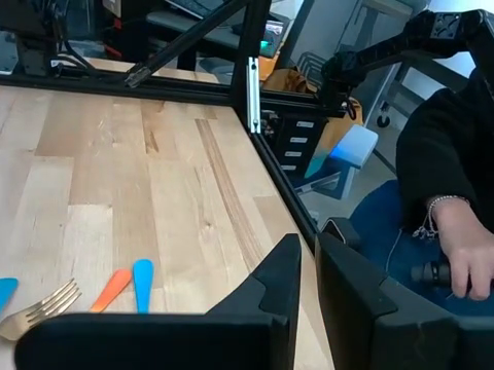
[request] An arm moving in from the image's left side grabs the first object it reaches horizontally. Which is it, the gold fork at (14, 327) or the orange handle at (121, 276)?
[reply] The gold fork
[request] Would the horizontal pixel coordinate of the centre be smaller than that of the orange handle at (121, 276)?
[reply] No
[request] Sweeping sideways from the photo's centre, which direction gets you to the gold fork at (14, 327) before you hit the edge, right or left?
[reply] Left
